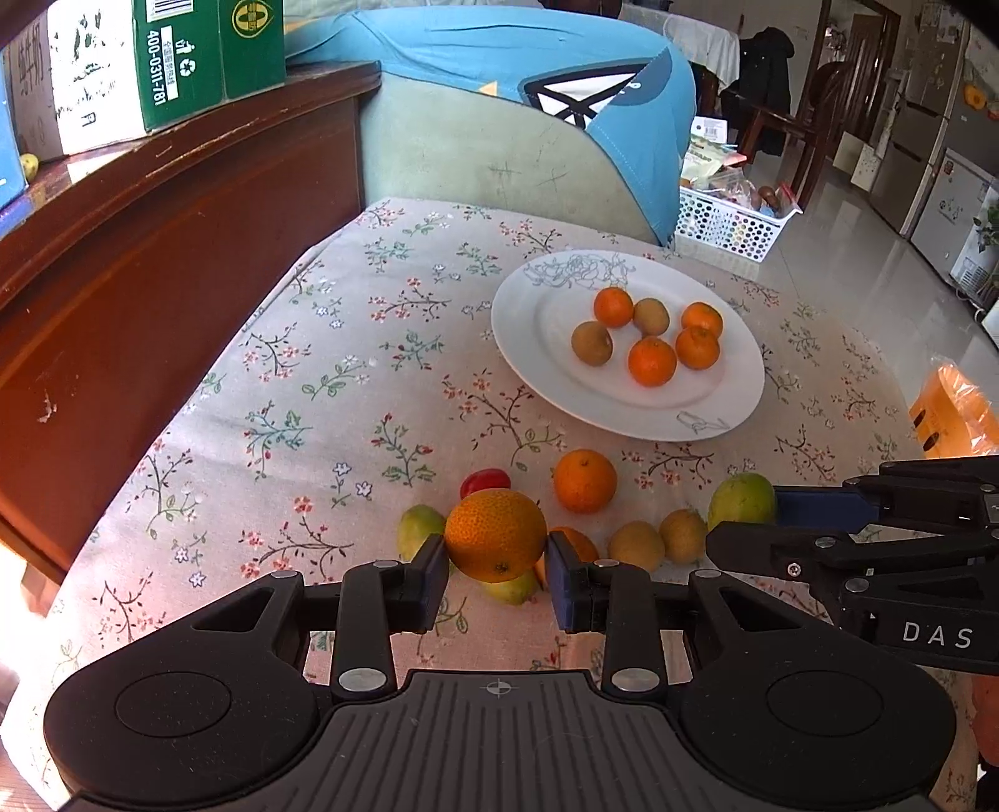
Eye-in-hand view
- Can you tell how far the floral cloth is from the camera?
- 28.6 cm
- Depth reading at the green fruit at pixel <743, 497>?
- 16.0 cm
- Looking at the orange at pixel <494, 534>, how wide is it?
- 3.1 cm
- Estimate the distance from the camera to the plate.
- 34.3 cm
